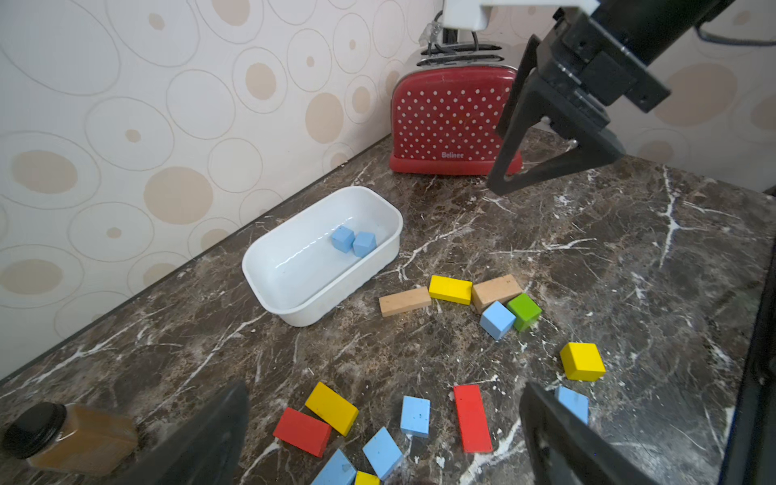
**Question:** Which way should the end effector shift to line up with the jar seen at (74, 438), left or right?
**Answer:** left

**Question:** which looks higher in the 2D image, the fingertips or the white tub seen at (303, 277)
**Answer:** the white tub seen at (303, 277)

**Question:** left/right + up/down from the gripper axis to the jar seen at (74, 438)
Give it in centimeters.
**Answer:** 31.5 centimeters left and 20.2 centimeters down

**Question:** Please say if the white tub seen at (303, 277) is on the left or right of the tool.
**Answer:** left

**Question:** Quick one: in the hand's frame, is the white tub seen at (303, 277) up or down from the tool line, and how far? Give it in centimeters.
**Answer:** 17.3 centimeters down

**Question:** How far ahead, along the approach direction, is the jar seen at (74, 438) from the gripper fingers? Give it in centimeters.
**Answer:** 9.8 centimeters

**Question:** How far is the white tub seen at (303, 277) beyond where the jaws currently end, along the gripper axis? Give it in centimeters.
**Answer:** 32.8 centimeters

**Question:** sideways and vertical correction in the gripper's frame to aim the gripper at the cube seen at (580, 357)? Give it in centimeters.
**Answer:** 22.1 centimeters right and 16.1 centimeters down

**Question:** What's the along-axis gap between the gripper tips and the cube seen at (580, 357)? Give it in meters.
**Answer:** 0.156 meters

